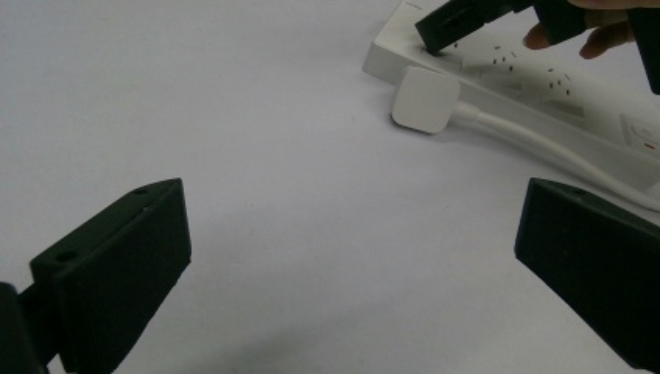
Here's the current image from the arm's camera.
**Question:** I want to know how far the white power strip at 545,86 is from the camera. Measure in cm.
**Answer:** 24.6 centimetres

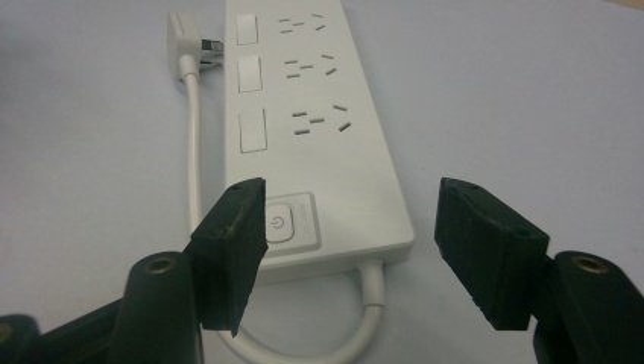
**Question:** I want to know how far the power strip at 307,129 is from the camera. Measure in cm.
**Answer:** 17.8 centimetres

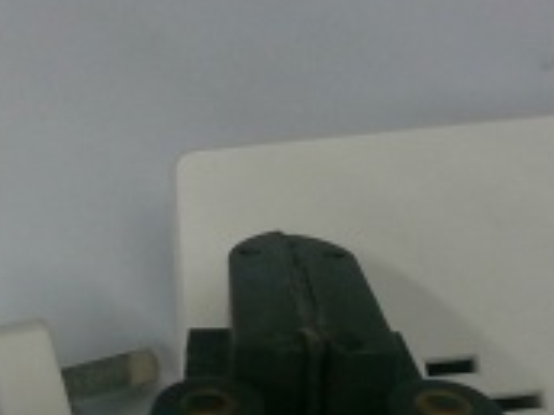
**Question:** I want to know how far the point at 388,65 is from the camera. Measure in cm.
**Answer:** 16.2 centimetres

